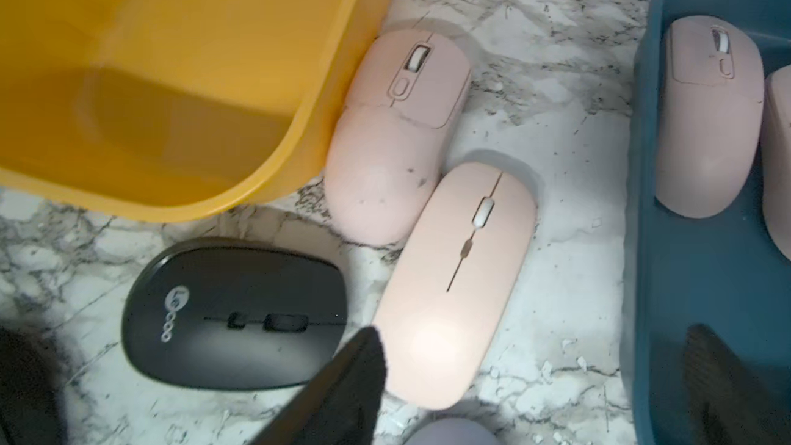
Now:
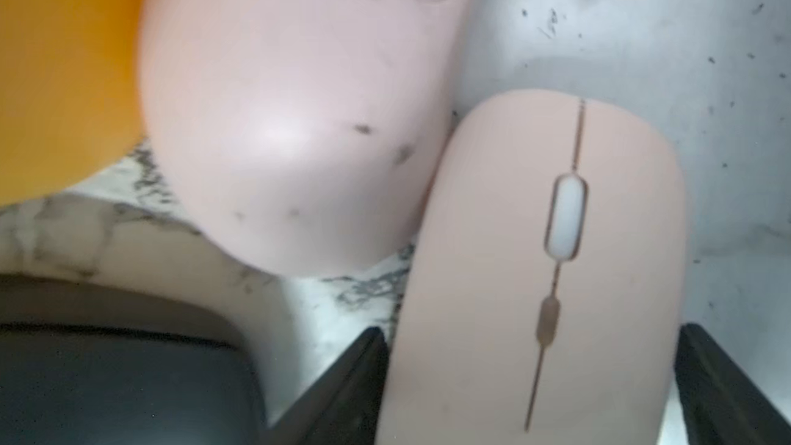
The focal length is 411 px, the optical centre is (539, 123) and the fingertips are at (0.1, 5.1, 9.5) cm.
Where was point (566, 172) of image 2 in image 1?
[486, 196]
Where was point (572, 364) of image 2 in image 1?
[473, 268]
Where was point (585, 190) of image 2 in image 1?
[493, 203]
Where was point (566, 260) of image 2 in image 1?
[479, 227]
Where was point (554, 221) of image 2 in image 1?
[477, 213]
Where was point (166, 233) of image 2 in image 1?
[307, 226]
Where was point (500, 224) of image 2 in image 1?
[454, 213]
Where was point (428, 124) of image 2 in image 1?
[432, 173]
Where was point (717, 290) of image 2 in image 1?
[559, 259]
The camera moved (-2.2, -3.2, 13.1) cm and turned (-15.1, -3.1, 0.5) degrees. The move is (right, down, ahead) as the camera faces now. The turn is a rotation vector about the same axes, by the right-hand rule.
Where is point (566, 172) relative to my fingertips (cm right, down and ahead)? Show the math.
Same point in image 1: (486, 196)
Lens distortion: small, but non-square pixels can throw off triangulation
Depth by eye ≈ 8.0 cm
Right of the camera = (x − centre x) × depth / focal length = (566 − 539) × 8.0 / 411 = 0.5 cm
Down from the camera = (y − centre y) × depth / focal length = (172 − 123) × 8.0 / 411 = 1.0 cm
From the fingertips = (right, down, depth) − fingertips = (0.5, 1.0, 8.0) − (0.1, 5.1, 9.5) = (0.4, -4.1, -1.5) cm
Would the fingertips close on that exact spot? no
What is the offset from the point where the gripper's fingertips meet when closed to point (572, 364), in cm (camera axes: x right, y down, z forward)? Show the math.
Same point in image 1: (473, 268)
Lens distortion: small
Without the rotation = (473, 268) rotated by (15.1, 3.1, -0.5) degrees = (499, 154)
Shift in y = 154 − 364 = -210 px
Pixels from centre = 154 − 123 = 31 px
Depth = (focal length × move down − pixels from centre × move ahead) / shift = (411 × (-3.2) − 31 × 13.1) / (-210) = (-1315.2 − 406.1) / (-210) = -1721.3 / (-210) = 8.2 cm
Right of the camera ≈ 0.7 cm
Down from the camera ≈ 4.5 cm
From the fingertips = (right, down, depth) − fingertips = (0.7, 4.5, 8.2) − (0.1, 5.1, 9.5) = (0.6, -0.6, -1.3) cm
Would the fingertips close on that exact spot? maybe
